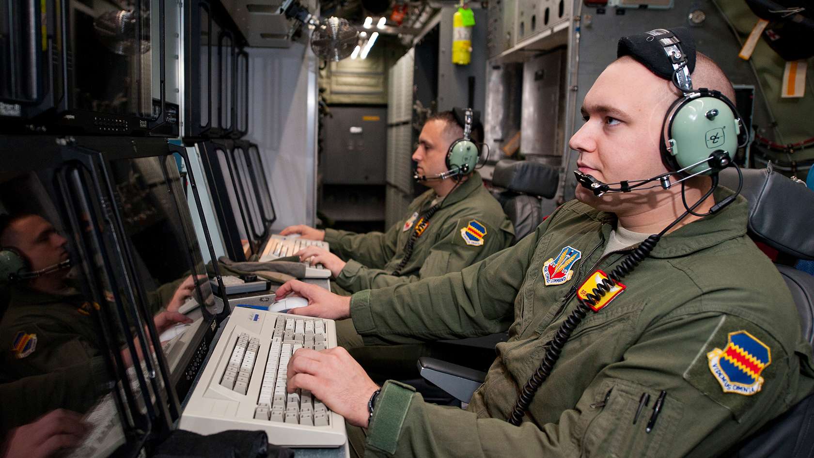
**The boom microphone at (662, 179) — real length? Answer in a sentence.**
Measured along its longest side, the boom microphone at (662, 179) is about 19.1 cm.

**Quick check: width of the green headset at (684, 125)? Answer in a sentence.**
The real width of the green headset at (684, 125) is roughly 21.9 cm.

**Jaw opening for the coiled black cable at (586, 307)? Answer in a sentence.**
A gripper closing on the coiled black cable at (586, 307) needs an opening of about 2.0 cm.

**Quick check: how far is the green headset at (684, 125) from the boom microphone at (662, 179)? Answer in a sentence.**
Measured point to point, the green headset at (684, 125) and the boom microphone at (662, 179) are 7.2 cm apart.

